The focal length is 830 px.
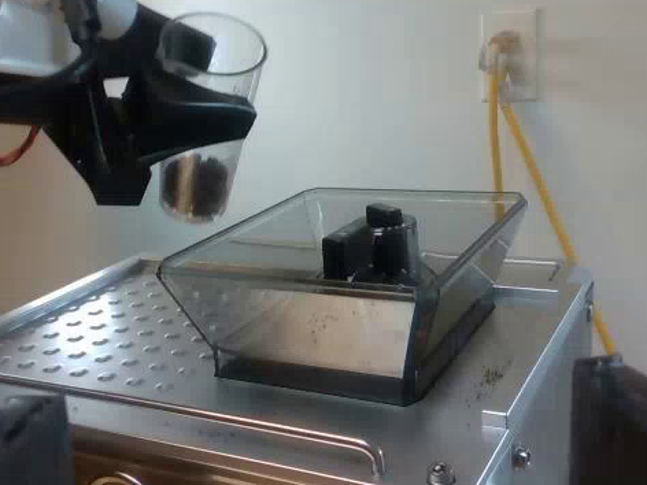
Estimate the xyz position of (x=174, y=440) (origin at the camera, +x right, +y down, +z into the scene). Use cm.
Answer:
(-5.9, 7.8, 33.0)

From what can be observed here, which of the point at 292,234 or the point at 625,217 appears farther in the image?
the point at 625,217

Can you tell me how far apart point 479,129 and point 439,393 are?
83.9cm

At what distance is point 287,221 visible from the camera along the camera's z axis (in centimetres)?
47.4

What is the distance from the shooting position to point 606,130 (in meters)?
1.080

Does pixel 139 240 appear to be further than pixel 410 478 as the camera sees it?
Yes

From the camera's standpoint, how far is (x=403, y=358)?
1.118 feet

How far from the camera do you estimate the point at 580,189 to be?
1.115 meters

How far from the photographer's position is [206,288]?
36.7 centimetres

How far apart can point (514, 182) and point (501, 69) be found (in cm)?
15.3

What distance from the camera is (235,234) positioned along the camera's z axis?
0.429 meters

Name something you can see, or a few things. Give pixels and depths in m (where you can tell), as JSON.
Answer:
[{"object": "outlet", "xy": [509, 50], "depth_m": 1.109}, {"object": "black grinder knob", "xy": [380, 241], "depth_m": 0.419}, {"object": "measuring glass", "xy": [199, 182]}, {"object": "open bean hopper", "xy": [363, 289], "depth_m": 0.332}, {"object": "yellow cable", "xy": [542, 193]}]

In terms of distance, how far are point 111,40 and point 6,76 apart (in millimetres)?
53

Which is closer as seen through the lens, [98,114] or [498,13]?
[98,114]

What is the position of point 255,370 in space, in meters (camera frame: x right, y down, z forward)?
(-0.031, 0.058, 0.376)

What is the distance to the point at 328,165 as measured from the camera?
1255mm

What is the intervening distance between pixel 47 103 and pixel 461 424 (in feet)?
0.737

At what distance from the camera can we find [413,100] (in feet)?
3.861
